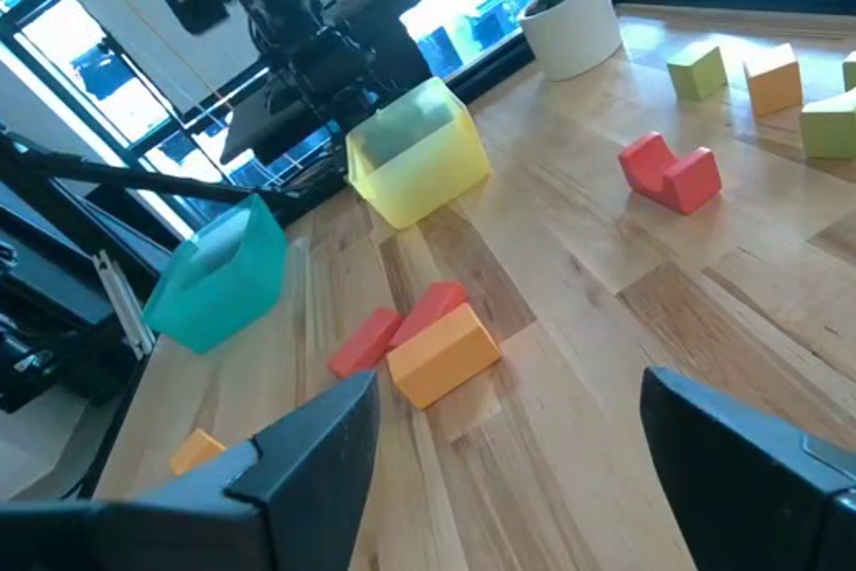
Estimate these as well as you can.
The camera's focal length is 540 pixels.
If a card slides sideways across the lens and the light green block at pixel (845, 117) is still visible after the orange block at pixel (449, 352) is hidden, which side did the card come from, right or left?
left

In the camera view, which side of the light green block at pixel (845, 117), right or left, faces away from the gripper?
right

